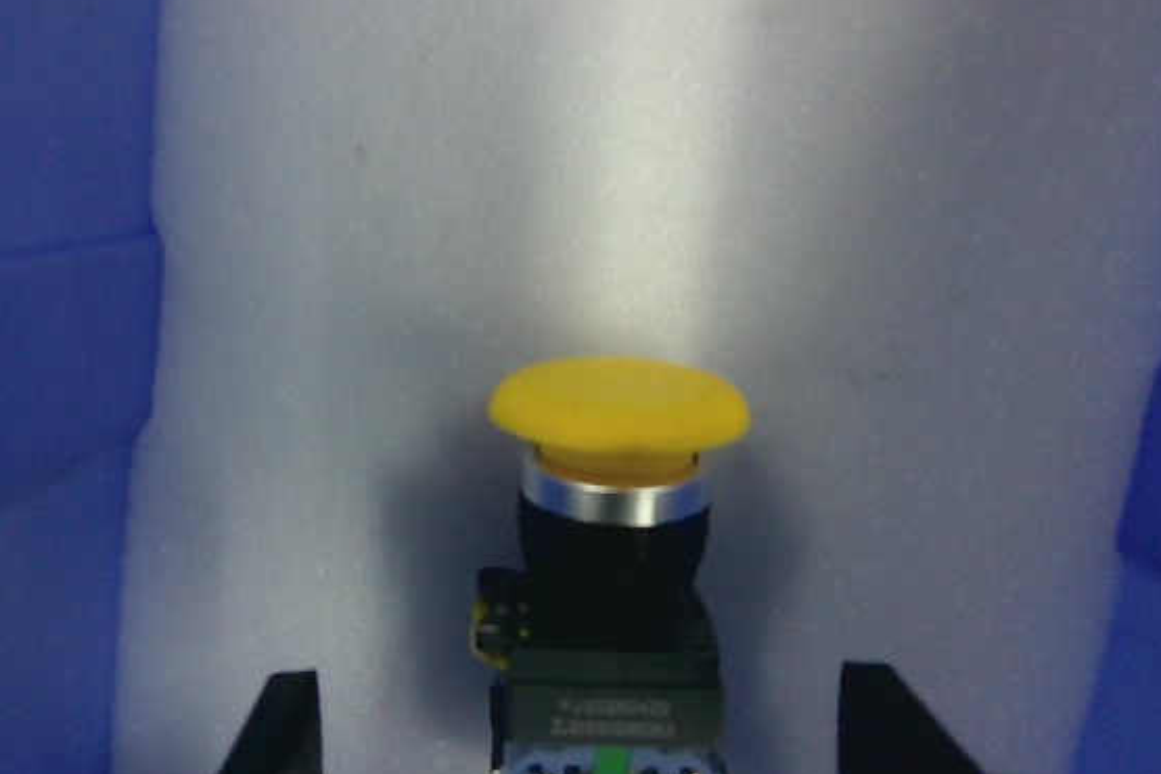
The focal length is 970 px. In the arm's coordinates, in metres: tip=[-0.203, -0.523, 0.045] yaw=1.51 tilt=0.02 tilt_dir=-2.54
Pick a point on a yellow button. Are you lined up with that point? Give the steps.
Yellow button: at (605, 419)
Where the gripper would land: (575, 701)
Error right in the picture ~ 0.004 m
Error up in the picture ~ 0.048 m
Picture right, in the arm's axes = (cos(yaw), sin(yaw)) = (cos(1.51), sin(1.51)) = (0.061, 0.998)
Picture up, in the arm's axes = (-sin(yaw), cos(yaw)) = (-0.998, 0.061)
Move = error right * picture right + error up * picture up = 0.004 * (0.061, 0.998) + 0.048 * (-0.998, 0.061) = (-0.048, 0.007) m
Goal = tip + move = (-0.203, -0.523) + (-0.048, 0.007) = (-0.251, -0.516) m
Length of the move = sqrt((-0.048)**2 + 0.007**2) = 0.049 m
Lined up (within 0.02 m)? 0.049 >= 0.02, so no
